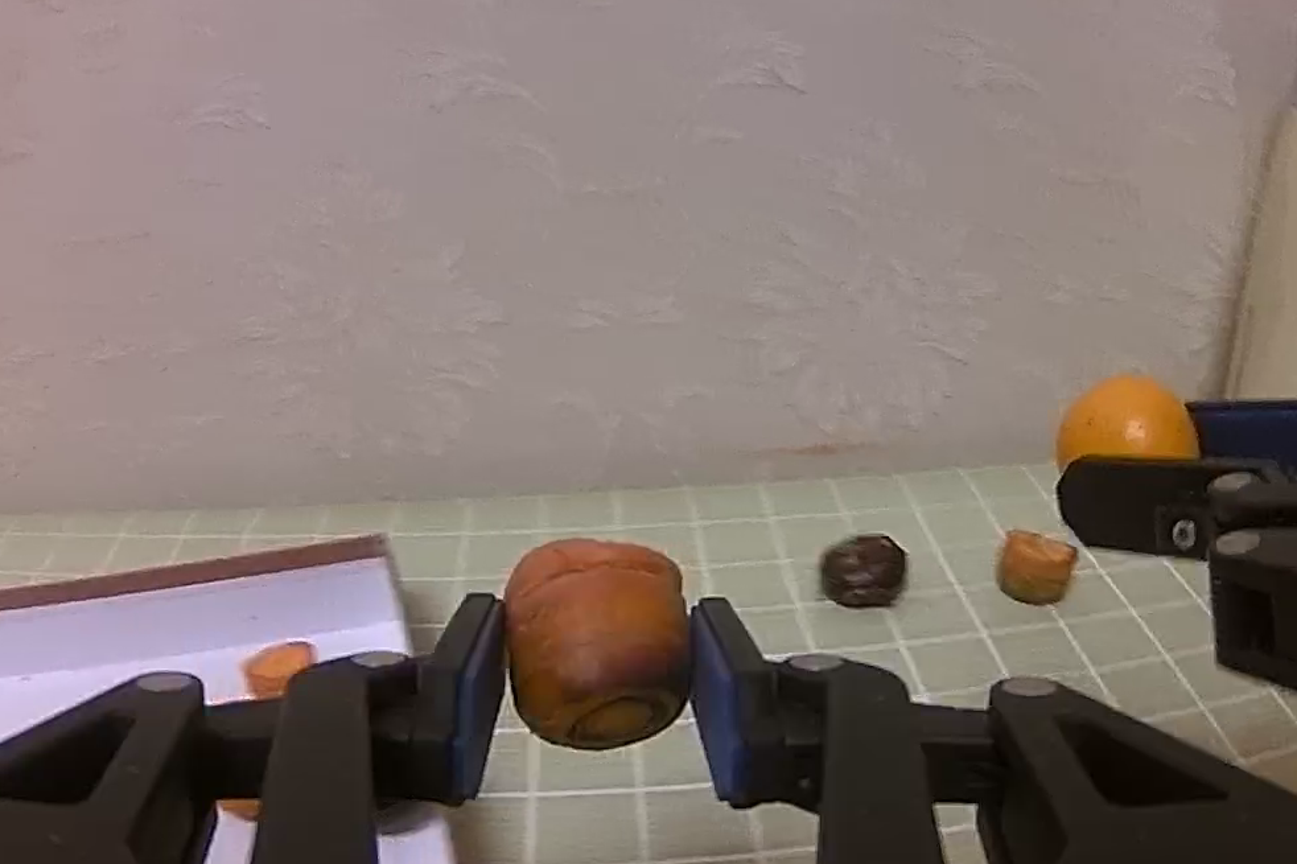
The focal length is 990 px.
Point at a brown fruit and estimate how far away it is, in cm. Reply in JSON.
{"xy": [596, 637], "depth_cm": 14.0}
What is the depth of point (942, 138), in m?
0.483
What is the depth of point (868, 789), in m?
0.078
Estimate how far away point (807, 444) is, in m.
0.545
